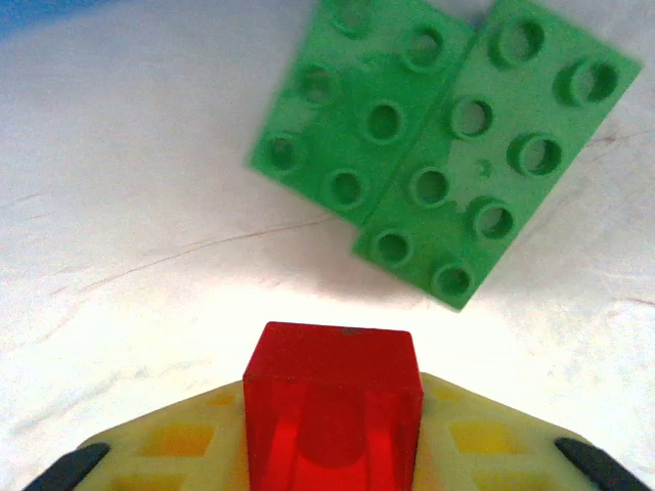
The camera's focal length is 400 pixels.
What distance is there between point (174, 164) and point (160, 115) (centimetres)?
About 1.4 cm apart.

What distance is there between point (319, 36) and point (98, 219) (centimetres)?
About 8.9 cm apart.

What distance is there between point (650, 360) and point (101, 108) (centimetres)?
About 17.4 cm apart.

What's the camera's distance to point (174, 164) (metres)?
Somewhere near 0.116 m.

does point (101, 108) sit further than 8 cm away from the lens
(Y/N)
Y.

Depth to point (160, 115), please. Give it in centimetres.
11.2 cm from the camera.

